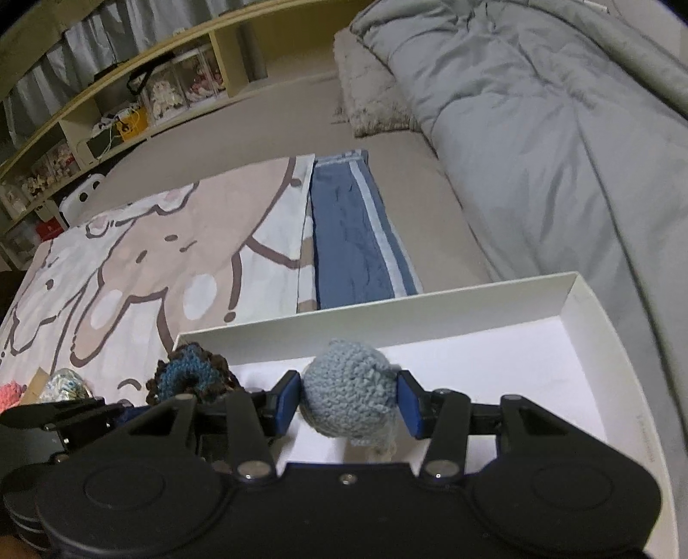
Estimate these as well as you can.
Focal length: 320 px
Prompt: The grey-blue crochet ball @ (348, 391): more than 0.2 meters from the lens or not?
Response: No

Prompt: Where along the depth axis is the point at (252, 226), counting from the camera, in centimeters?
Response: 36.3 centimeters

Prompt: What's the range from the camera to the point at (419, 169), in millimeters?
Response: 442 millimeters

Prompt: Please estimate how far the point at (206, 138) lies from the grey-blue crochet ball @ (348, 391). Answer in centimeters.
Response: 79.2 centimeters

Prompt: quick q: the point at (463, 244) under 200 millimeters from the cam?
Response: No

